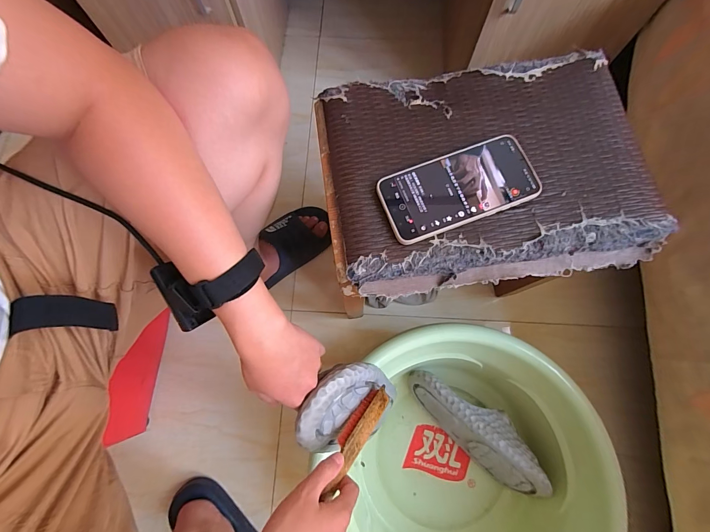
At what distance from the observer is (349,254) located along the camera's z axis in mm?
350

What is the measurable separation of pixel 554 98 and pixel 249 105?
0.355 m

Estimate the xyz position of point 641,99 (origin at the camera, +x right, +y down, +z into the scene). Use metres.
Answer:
(0.539, -0.315, 0.617)

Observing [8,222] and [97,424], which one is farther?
[97,424]

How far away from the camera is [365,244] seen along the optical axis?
34.8 cm

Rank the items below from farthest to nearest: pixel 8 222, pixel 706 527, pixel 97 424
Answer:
pixel 706 527
pixel 97 424
pixel 8 222

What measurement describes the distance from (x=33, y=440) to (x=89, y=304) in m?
0.139

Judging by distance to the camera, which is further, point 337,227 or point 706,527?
point 706,527

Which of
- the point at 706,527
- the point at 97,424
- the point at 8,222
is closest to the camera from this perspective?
the point at 8,222

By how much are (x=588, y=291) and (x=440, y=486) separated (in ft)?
1.768

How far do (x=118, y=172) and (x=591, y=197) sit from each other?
0.444 meters

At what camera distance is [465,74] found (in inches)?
16.12

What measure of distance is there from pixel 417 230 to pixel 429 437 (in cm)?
51.6

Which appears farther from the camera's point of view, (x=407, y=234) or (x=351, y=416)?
(x=351, y=416)

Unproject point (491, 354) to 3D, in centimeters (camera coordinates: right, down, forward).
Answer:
(24.4, 15.8, 58.4)

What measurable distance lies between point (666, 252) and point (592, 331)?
0.262 m

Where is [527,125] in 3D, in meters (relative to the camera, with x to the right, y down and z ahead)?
(0.200, -0.163, 0.381)

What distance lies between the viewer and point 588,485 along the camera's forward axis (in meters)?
0.508

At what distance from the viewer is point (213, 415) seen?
69.9 centimetres

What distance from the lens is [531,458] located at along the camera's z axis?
0.561 meters

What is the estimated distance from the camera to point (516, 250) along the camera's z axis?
34.8cm

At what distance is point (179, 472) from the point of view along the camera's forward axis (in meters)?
0.664

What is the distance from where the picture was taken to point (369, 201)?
36.1cm
